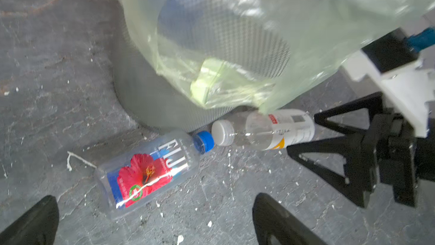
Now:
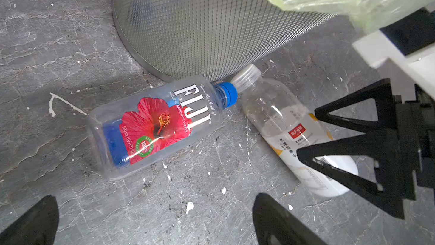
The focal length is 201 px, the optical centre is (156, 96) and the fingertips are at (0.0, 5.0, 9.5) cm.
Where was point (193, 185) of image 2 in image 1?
[183, 220]
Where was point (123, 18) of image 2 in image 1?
[120, 88]
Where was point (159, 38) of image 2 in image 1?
[147, 103]
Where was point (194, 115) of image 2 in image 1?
[174, 164]
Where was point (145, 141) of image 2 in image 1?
[136, 188]
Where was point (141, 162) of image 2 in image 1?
[134, 204]
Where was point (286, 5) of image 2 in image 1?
[207, 105]
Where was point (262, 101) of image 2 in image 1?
[247, 134]
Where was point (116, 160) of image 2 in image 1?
[115, 204]
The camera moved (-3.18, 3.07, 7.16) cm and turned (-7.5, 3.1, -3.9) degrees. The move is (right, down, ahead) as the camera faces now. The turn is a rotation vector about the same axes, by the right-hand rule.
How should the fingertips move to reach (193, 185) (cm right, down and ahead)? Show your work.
In image 1: (183, 220)
Lens distortion: small
Without the rotation = (183, 220) rotated by (7.5, -3.1, 3.9) degrees = (164, 187)
Parallax in x = 164 - 193 = -29 px
Pixels from centre = 164 - 156 = 8 px
Depth = (focal length * move right - pixels from centre * move ahead) / parallax = (201 * (-3.18) - 8 * 7.16) / (-29) = (-639.18 - 57.28) / (-29) = -696.46 / (-29) = 24.0 cm
Right of the camera ≈ 4.5 cm
Down from the camera ≈ 10.0 cm
From the fingertips = (right, down, depth) - fingertips = (4.5, 10.0, 24.0) - (0.0, 5.0, 9.5) = (4.5, 5.0, 14.5) cm
Would the fingertips close on that exact spot? no
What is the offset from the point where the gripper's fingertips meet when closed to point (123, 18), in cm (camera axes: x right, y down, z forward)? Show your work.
In image 1: (120, 88)
Lens distortion: small, but non-square pixels can throw off triangulation
Depth ≈ 24.3 cm
Right of the camera ≈ -4.0 cm
Down from the camera ≈ -8.9 cm
From the fingertips = (right, down, depth) - fingertips = (-4.0, -8.9, 24.3) - (0.0, 5.0, 9.5) = (-4.0, -13.9, 14.8) cm
Would the fingertips close on that exact spot? no
